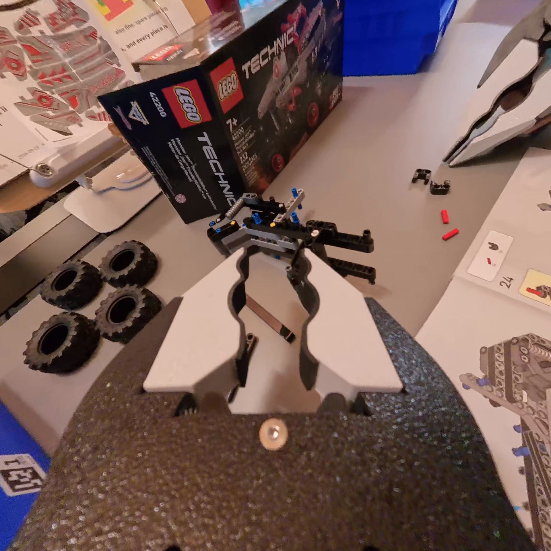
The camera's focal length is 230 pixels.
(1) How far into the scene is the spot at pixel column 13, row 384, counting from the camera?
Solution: 22.5 centimetres
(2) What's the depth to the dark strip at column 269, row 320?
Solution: 19.9 centimetres
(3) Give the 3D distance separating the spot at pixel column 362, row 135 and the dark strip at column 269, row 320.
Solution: 28.9 centimetres
